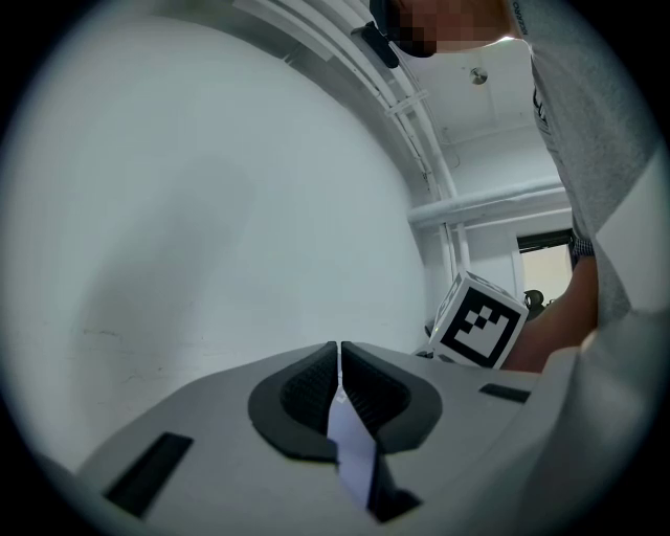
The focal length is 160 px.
the spot at pixel (x=314, y=303) observed depth - 518 millimetres
range to the spot at pixel (x=241, y=334) - 334 millimetres
nearest to cam (the spot at pixel (x=229, y=361)|the spot at pixel (x=452, y=196)) - the spot at pixel (x=229, y=361)
farthest of the spot at pixel (x=439, y=156) and the spot at pixel (x=252, y=243) - the spot at pixel (x=439, y=156)
viewer distance to the spot at pixel (x=429, y=208) - 1354 millimetres
Distance (the spot at pixel (x=452, y=196), the spot at pixel (x=314, y=303)) - 1525 millimetres
